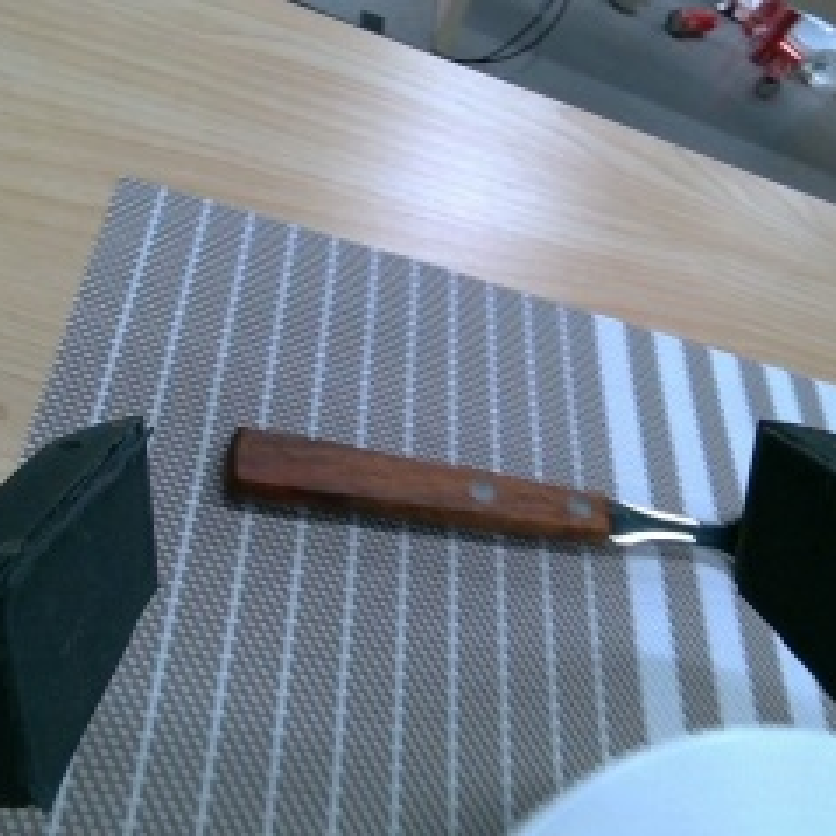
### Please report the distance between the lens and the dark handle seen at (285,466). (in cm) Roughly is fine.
It's about 17 centimeters away.

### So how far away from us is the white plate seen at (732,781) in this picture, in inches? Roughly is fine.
The camera is 6 inches from the white plate seen at (732,781).

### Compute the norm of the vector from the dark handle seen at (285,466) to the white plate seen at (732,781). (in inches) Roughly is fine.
Close to 4 inches.

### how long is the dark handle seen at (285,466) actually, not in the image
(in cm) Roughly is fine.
Roughly 10 centimeters at its longest.

